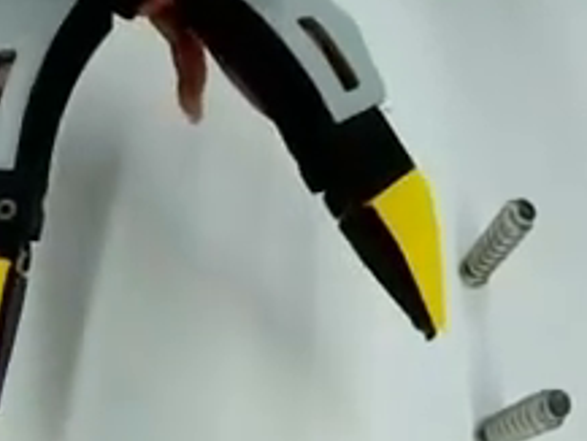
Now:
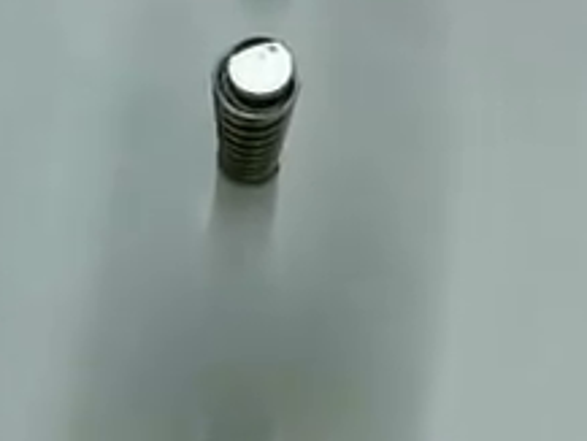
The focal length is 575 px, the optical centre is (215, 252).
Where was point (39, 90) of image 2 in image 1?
[355, 405]
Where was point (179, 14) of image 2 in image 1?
[433, 347]
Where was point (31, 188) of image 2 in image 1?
out of view
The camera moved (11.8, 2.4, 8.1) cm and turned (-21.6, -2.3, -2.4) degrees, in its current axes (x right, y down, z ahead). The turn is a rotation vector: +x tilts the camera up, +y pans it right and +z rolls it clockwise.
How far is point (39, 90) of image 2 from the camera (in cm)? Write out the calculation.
Match in image 1: (355, 405)
Lens distortion: too large to triangulate
Depth ≈ 15.4 cm
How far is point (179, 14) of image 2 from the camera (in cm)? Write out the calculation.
Match in image 1: (433, 347)
Lens distortion: too large to triangulate
Depth ≈ 15.6 cm
